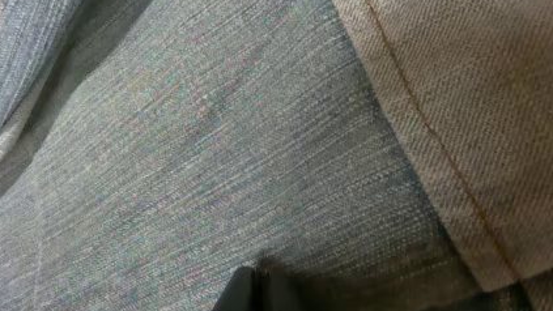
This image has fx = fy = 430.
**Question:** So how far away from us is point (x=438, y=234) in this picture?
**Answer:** 8.8 centimetres

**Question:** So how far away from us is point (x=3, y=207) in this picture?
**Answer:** 14.7 centimetres

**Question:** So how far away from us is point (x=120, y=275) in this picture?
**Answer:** 12.4 centimetres

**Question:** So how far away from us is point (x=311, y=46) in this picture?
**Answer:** 9.9 centimetres

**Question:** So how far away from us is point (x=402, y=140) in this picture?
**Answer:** 9.0 centimetres

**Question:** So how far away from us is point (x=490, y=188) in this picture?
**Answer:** 8.3 centimetres

